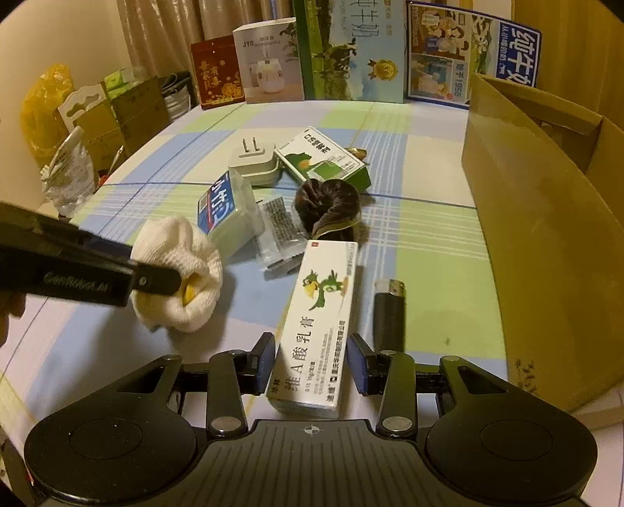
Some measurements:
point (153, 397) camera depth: 6.1cm.
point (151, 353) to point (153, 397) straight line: 15.8cm.
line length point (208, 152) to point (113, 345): 32.7cm.
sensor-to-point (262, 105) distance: 53.8cm.
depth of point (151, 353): 19.3cm.
